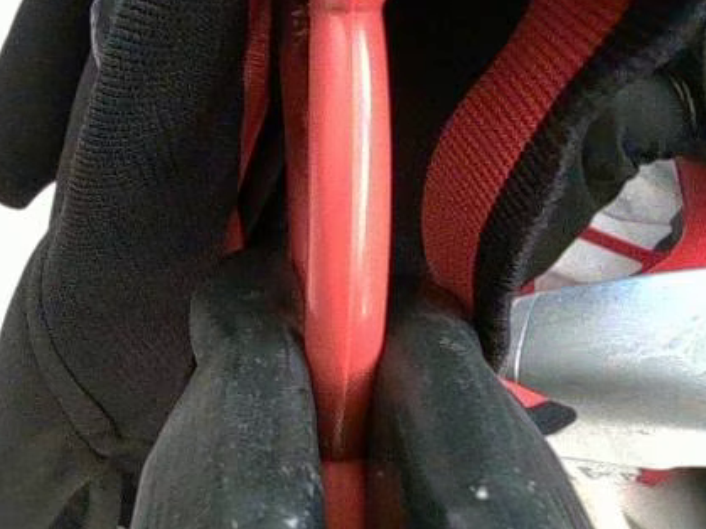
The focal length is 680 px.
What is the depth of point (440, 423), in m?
0.06
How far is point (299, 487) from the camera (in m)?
0.06
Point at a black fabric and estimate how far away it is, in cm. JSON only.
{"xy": [218, 491], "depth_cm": 5.5}
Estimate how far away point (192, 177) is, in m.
0.10
